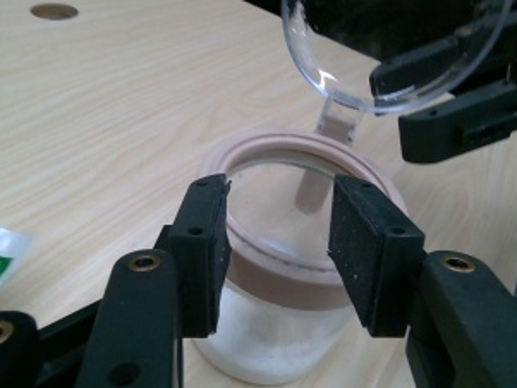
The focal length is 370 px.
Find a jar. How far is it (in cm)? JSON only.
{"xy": [285, 309], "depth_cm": 12.9}
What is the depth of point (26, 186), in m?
0.237
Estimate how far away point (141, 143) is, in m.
0.285
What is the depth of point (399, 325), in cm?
8.2
